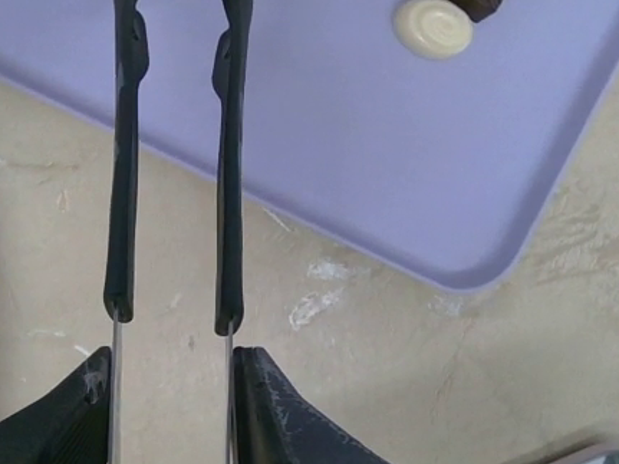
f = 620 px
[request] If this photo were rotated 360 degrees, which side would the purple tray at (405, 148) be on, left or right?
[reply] Right.
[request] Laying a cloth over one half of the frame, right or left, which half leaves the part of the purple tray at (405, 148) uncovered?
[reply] Left.
